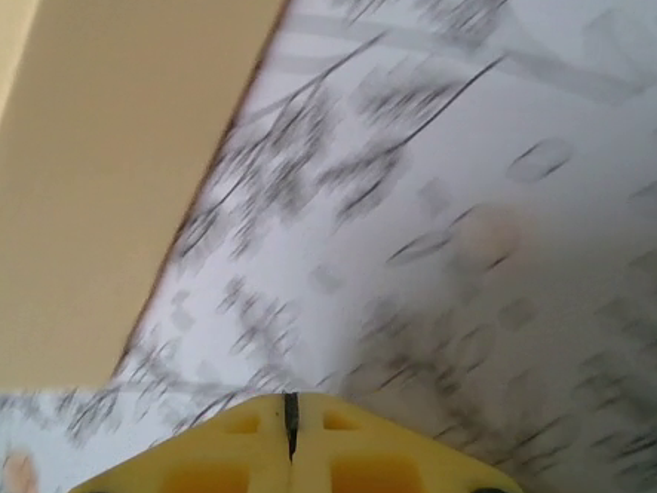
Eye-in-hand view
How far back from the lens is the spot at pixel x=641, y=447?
7.7cm
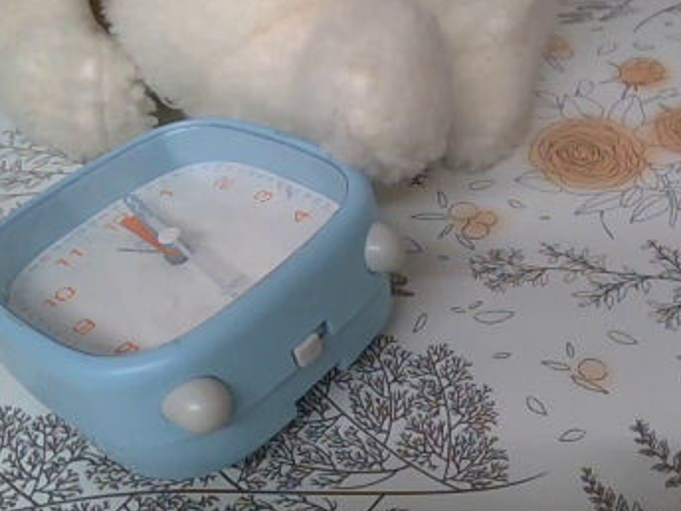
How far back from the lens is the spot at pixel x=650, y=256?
22.7cm
